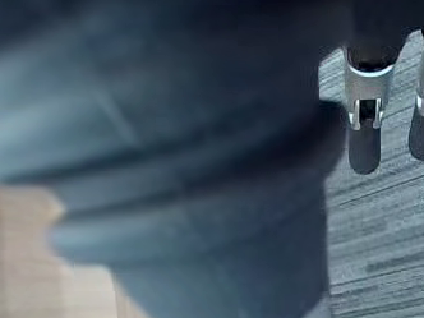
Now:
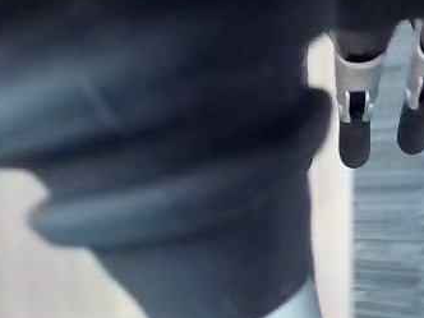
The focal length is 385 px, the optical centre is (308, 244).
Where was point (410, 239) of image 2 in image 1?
hidden
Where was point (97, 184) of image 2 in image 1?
on the gripper
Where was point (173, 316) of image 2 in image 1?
on the gripper
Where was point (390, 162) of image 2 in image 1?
hidden
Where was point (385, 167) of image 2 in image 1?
hidden
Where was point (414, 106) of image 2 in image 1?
on the gripper
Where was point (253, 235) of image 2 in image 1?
on the gripper
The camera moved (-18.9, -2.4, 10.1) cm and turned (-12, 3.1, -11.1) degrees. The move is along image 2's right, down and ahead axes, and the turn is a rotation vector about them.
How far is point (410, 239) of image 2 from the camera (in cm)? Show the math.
Match in image 1: hidden, so can't triangulate
Depth ≈ 60.4 cm
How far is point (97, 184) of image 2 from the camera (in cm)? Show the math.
Match in image 1: it moves with the camera, so can't triangulate
Depth ≈ 6.3 cm
